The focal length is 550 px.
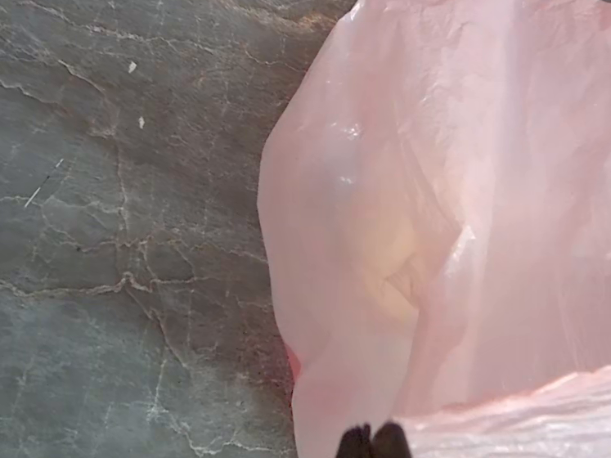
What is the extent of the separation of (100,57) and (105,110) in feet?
0.089

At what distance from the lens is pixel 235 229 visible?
0.950ft

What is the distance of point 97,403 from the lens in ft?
0.813

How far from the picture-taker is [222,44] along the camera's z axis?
0.313m

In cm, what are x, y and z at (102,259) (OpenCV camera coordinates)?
(-8.8, 1.1, 26.1)

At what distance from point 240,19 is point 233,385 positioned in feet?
0.621

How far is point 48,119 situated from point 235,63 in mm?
100

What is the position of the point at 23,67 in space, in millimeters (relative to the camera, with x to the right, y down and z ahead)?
(-130, -72, 267)

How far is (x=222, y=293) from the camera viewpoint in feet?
0.913

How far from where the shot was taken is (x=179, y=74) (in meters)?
0.298

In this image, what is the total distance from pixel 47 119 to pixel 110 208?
4.8cm

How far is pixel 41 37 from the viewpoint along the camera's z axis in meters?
0.274

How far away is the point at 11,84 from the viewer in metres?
0.263

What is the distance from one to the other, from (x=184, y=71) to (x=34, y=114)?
2.91 inches

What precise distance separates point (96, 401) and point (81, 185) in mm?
87

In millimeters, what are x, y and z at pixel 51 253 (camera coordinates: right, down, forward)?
(-106, 7, 254)

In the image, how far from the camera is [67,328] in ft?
0.819

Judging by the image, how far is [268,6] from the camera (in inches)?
13.09
